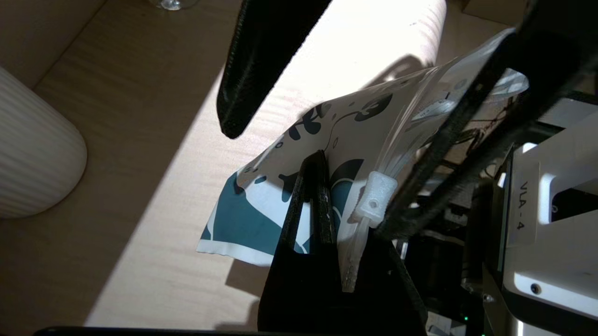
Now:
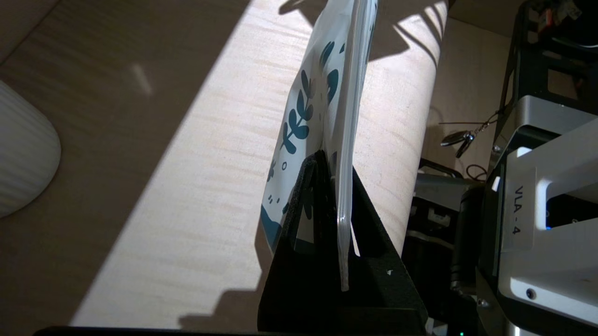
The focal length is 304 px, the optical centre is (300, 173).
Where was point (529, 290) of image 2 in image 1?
[533, 285]
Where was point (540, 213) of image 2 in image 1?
[543, 207]
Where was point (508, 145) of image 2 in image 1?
[515, 142]
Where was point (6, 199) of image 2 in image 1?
[43, 196]
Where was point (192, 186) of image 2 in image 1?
[199, 184]
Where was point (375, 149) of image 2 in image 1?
hidden
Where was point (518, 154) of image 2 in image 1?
[524, 150]
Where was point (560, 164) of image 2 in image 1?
[562, 158]
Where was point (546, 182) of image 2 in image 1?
[550, 176]
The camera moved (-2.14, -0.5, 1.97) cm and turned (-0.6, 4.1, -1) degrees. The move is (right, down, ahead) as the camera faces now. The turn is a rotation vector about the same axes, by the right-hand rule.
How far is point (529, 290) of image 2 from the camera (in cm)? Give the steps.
Same point in image 1: (533, 285)
Lens distortion: small
Without the rotation = (533, 285) rotated by (0.6, -4.1, 1) degrees = (498, 280)
Parallax in x = 498 − 529 = -31 px
Pixels from centre = 498 − 300 = 198 px
Depth = (focal length × move right − pixels from centre × move ahead) ÷ parallax = (304 × (-2.14) − 198 × 1.97) ÷ (-31) = (-650.56 − 390.06) ÷ (-31) = -1040.62 ÷ (-31) = 33.6 cm
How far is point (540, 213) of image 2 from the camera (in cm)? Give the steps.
Same point in image 1: (543, 207)
Lens distortion: small
Without the rotation = (543, 207) rotated by (0.6, -4.1, 1) degrees = (508, 206)
Parallax in x = 508 − 540 = -32 px
Pixels from centre = 508 − 300 = 208 px
Depth = (focal length × move right − pixels from centre × move ahead) ÷ parallax = (304 × (-2.14) − 208 × 1.97) ÷ (-32) = (-650.56 − 409.76) ÷ (-32) = -1060.32 ÷ (-32) = 33.1 cm
